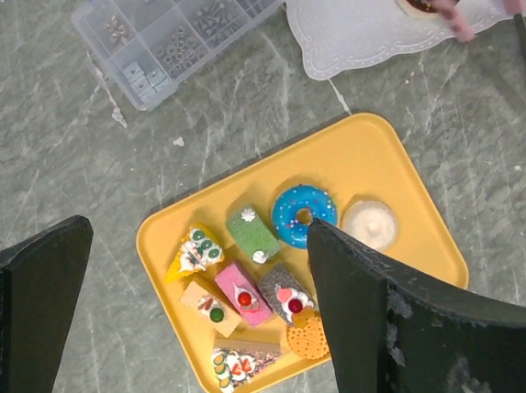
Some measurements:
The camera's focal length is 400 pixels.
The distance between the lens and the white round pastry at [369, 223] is 15.9 inches.
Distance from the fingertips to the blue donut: 10.9 inches.
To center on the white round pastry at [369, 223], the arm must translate right.
